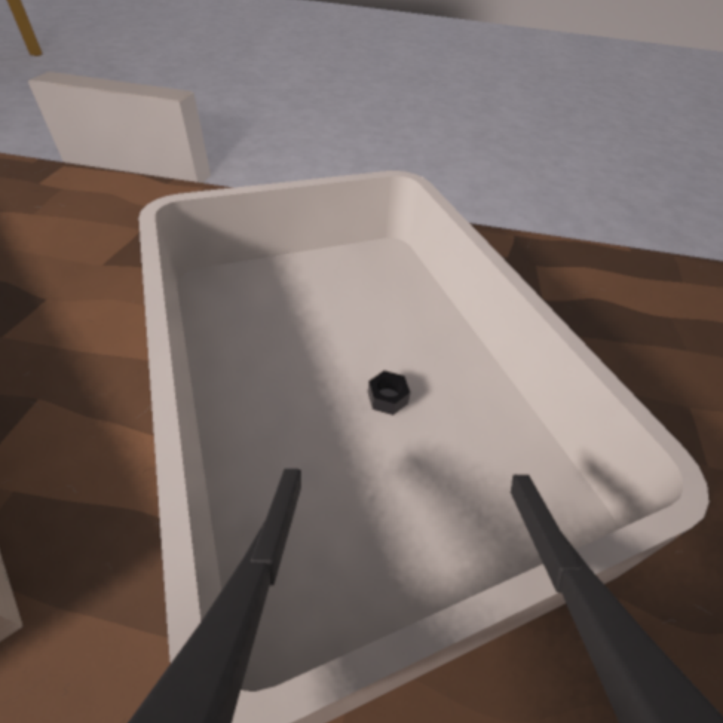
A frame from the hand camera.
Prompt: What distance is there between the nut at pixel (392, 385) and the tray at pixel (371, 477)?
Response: About 43mm.

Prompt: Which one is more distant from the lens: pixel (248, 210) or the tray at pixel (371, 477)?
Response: Pixel (248, 210).

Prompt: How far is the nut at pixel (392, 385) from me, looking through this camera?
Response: About 194mm.

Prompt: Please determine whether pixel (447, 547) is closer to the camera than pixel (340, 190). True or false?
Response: True.

